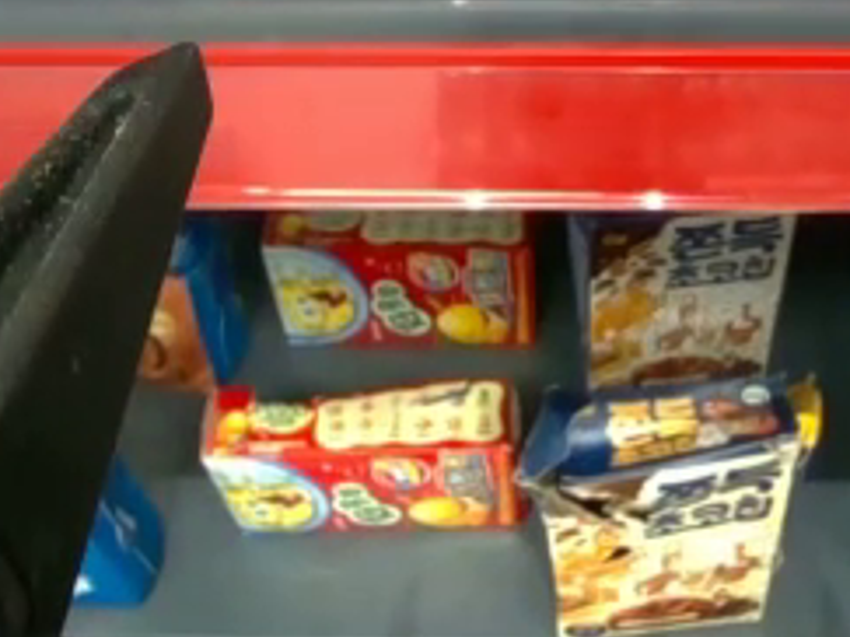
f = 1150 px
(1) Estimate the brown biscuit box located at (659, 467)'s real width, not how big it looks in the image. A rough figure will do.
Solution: about 10 cm
